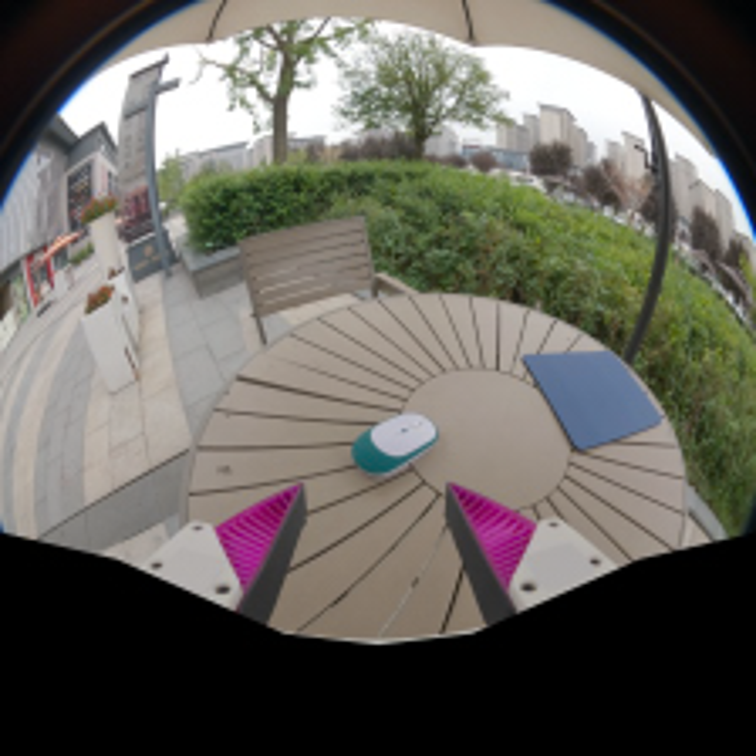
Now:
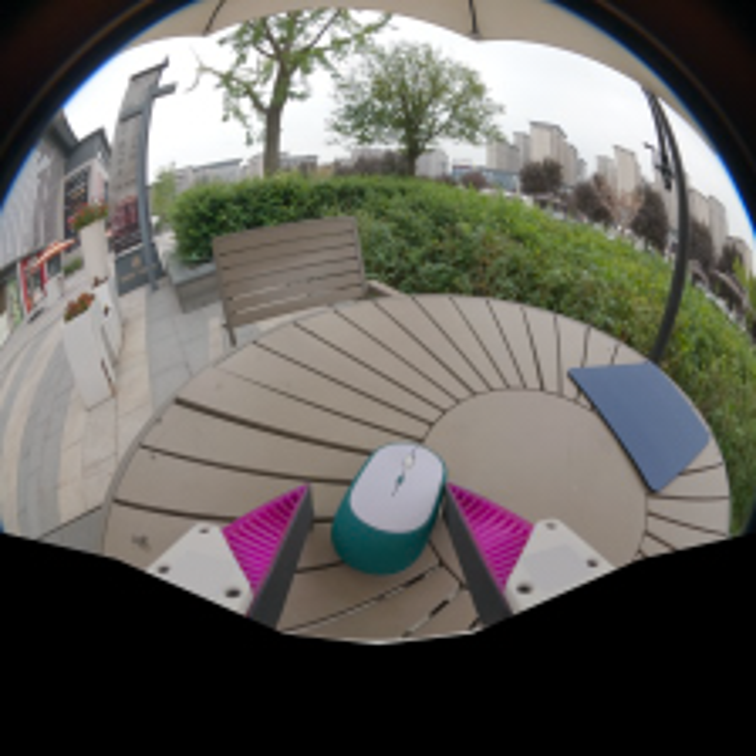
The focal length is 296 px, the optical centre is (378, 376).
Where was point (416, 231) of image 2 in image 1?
[423, 217]
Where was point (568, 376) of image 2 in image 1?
[521, 360]
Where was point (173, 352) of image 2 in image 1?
[194, 336]
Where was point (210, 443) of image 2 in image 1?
[271, 404]
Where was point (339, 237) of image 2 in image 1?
[350, 236]
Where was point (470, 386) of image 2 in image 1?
[444, 366]
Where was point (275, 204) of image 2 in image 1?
[285, 191]
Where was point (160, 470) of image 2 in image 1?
[235, 424]
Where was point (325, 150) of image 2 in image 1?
[333, 133]
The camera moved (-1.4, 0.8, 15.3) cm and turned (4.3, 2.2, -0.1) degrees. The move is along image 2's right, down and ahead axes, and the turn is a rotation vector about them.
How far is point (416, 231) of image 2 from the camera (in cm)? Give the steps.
In image 1: (423, 217)
Lens distortion: too large to triangulate
Depth by eye ≈ 215.3 cm
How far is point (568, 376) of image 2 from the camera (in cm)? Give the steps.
In image 1: (521, 360)
Lens distortion: too large to triangulate
Depth by eye ≈ 31.9 cm
